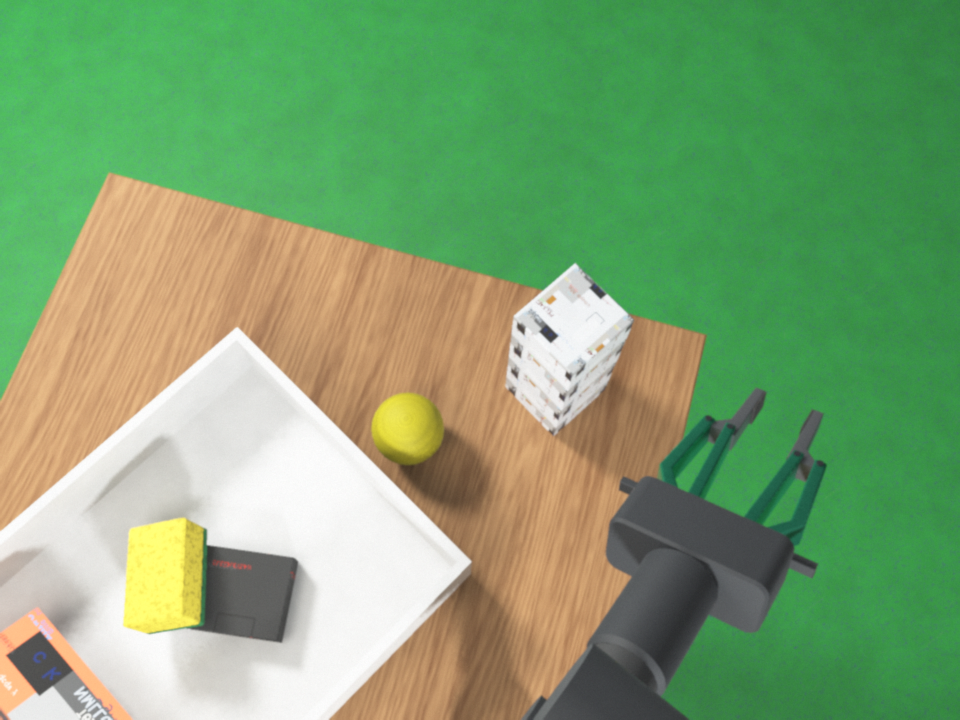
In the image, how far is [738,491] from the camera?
1599 millimetres

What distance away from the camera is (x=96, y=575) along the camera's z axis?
0.90m

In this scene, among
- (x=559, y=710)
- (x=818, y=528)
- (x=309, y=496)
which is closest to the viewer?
(x=559, y=710)

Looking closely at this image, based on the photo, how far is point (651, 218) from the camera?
1761mm

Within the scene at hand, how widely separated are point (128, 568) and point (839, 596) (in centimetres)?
112.0

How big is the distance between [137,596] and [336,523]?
7.17 inches

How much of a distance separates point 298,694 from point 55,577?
0.25 m

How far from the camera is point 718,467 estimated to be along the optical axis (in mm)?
637

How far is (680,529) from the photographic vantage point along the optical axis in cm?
56.6

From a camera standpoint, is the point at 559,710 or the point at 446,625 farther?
the point at 446,625

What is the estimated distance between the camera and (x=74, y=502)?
0.89 m

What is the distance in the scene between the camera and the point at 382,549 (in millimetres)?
912

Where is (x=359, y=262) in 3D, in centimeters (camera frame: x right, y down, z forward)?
(-12.2, -9.9, 101.1)

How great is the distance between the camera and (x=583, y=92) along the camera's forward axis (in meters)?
1.85

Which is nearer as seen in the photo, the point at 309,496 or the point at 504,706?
the point at 504,706

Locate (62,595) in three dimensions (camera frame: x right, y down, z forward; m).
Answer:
(-0.375, 0.212, 0.894)

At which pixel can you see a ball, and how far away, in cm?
(407,428), 88.5 cm

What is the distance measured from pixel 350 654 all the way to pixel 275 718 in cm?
8.2
